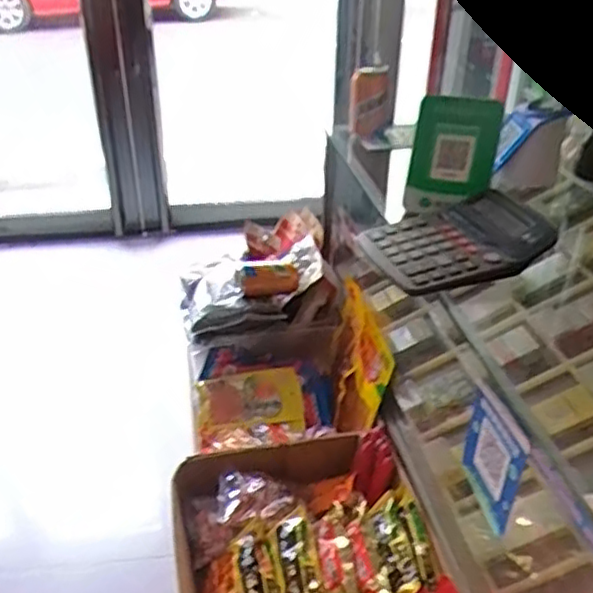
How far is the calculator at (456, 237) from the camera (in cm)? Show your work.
Opposite edges: (380, 273), (547, 219)
Actual span ≈ 21.5 cm
Apparent span = √((547 - 380)² + (273 - 219)²) = 176 px
Focal length ≈ 670 px
Depth = focal length × actual span / apparent span = 670 × 21.5 / 176 = 81.8 cm
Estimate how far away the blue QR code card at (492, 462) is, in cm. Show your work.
Opposite edges: (480, 389), (501, 536)
Actual span ≈ 15.2 cm
Apparent span = √((501 - 480)² + (536 - 389)²) = 148 px
Depth = focal length × actual span / apparent span = 670 × 15.2 / 148 = 68.8 cm
